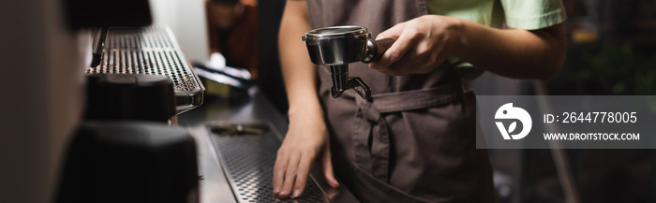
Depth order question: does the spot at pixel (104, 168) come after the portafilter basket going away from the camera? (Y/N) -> N.
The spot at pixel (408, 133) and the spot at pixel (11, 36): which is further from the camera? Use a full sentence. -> Depth comparison of the spot at pixel (408, 133) and the spot at pixel (11, 36): the farther is the spot at pixel (408, 133).
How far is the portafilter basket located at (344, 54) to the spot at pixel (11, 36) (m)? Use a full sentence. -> The portafilter basket located at (344, 54) and the spot at pixel (11, 36) are 0.37 m apart.
